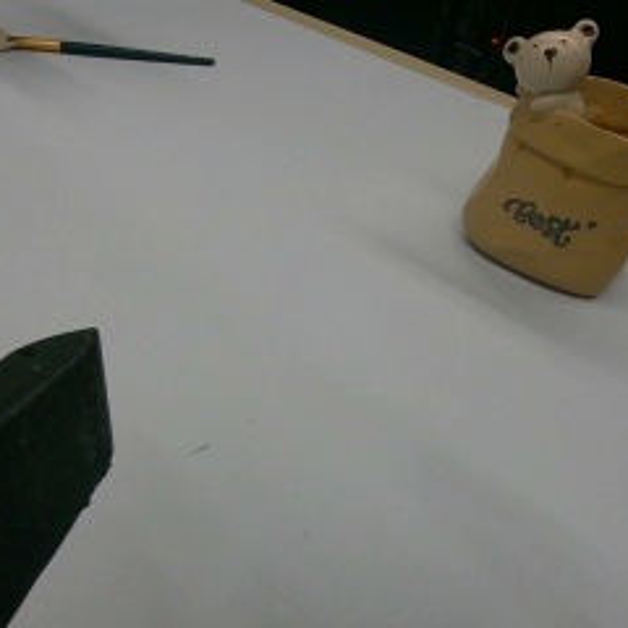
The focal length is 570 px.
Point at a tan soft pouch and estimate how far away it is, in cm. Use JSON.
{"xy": [563, 205], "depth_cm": 23.7}
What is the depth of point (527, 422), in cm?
19.9
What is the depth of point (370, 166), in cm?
34.0
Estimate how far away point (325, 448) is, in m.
0.179
